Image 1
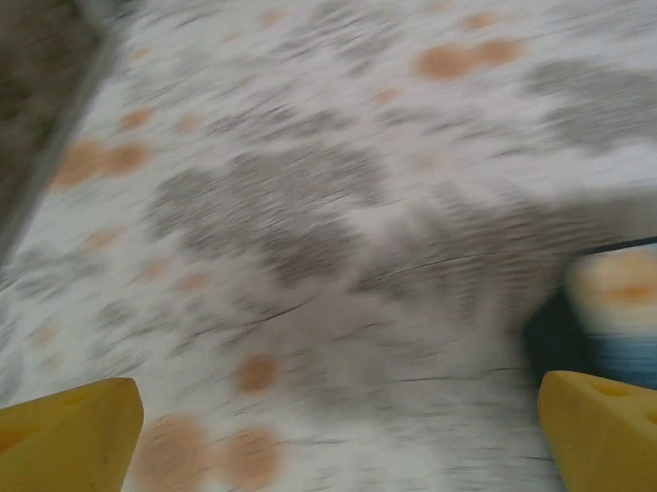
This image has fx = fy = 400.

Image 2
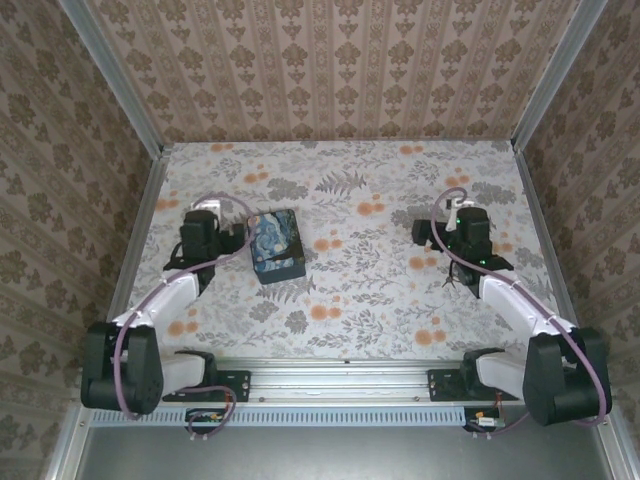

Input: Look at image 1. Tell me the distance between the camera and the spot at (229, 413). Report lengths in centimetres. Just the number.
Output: 19.8
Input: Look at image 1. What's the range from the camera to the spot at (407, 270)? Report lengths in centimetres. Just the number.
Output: 22.3
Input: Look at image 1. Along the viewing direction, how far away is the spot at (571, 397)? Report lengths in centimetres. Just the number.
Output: 8.2
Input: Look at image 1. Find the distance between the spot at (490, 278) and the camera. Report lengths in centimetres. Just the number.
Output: 21.5
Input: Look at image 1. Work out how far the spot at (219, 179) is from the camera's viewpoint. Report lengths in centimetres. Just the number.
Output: 26.9
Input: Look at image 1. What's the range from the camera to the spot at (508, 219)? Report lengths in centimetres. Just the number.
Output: 23.0
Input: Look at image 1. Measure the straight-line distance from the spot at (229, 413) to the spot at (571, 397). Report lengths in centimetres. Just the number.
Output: 16.2
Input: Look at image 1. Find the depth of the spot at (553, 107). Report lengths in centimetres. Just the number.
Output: 26.4
